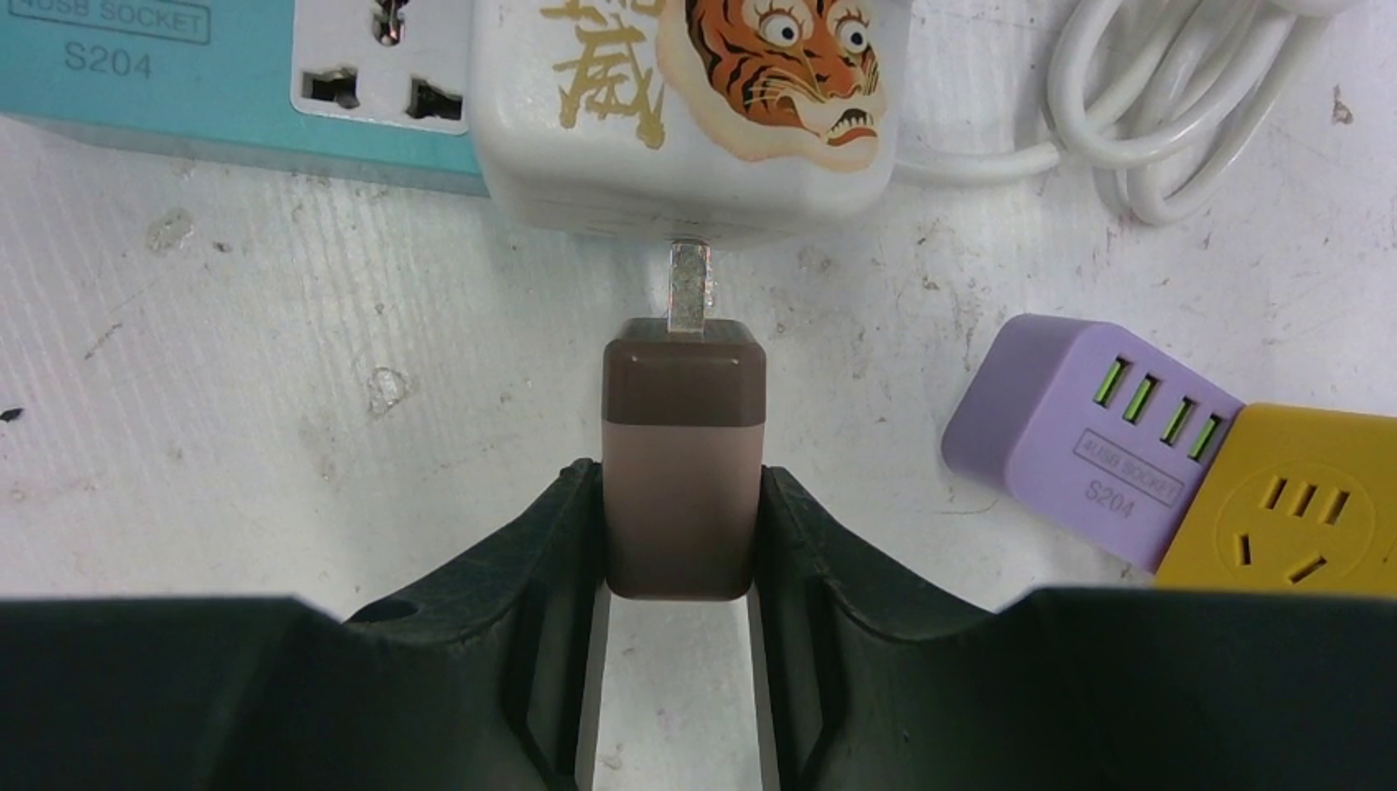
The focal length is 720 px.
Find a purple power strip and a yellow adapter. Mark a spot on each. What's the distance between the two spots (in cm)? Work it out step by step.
Purple power strip: at (1089, 427), depth ≈ 17.0 cm
Yellow adapter: at (1287, 528), depth ≈ 15.2 cm
Difference across the image ≈ 3.9 cm
Depth difference = 17.0 - 15.2 = 1.8 cm
Straight-line distance = √(difference across the image² + depth difference²) = √(3.9² + 1.8²) = 4.3 cm
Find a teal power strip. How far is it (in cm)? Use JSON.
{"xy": [142, 74], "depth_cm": 13.1}
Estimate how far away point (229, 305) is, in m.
0.17
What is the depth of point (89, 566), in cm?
16.9
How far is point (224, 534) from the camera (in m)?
0.17
